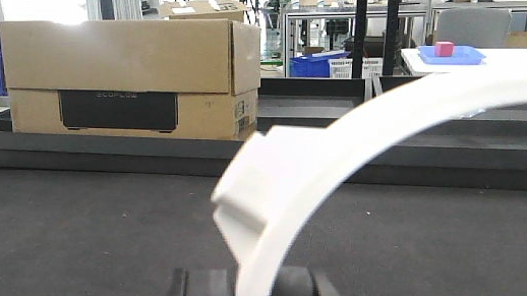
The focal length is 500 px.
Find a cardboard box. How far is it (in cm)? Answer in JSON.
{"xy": [156, 78], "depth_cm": 93.9}
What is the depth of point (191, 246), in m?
0.74
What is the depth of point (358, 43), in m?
1.77
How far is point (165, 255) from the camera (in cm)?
71.6
